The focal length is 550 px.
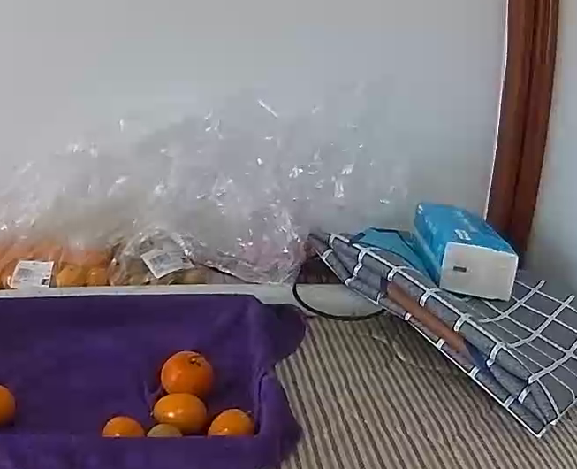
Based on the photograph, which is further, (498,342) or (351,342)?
(351,342)

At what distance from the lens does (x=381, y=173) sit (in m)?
0.69

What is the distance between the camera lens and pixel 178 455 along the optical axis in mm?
345

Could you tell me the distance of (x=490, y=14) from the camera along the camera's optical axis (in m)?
0.69

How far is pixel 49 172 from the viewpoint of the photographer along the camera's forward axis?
62.1 centimetres

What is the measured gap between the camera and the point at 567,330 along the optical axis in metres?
0.53

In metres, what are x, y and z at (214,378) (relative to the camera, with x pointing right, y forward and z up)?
(-0.064, 0.457, -0.124)

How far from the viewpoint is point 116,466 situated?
34.1 cm

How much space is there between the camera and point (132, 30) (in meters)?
0.61

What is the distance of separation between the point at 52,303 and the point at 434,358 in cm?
38.9

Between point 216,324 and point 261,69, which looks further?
point 261,69

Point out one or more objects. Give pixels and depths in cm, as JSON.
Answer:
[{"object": "purple towel-lined tray", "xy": [67, 464], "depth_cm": 33.6}, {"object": "tissue pack", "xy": [465, 251], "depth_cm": 55.7}, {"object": "folded checked cloth", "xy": [509, 344], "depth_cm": 47.6}]

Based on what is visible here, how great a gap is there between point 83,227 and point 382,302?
0.36 m

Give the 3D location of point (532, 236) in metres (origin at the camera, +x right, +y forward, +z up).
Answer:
(0.359, 0.751, 0.010)

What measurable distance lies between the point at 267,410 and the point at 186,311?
16.8 centimetres

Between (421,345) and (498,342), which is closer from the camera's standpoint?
(498,342)

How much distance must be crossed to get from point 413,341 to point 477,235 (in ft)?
0.46

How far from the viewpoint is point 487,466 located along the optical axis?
0.38 meters
